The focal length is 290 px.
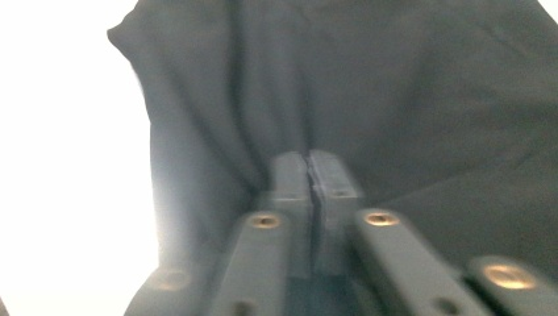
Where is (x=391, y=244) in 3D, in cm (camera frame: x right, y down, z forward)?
(2.4, 1.8, 6.1)

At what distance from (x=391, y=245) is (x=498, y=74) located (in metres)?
0.174

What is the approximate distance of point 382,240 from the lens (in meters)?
0.062

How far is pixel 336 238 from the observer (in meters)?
0.078

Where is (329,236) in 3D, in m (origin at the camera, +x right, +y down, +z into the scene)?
(0.014, 0.022, 0.079)

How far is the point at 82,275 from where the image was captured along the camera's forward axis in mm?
134

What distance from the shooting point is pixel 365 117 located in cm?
16.7

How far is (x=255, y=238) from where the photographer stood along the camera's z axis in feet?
0.213

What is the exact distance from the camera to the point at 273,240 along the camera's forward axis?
6.4 centimetres

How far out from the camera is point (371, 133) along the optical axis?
164mm

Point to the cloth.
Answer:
(362, 79)

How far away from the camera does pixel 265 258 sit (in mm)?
58
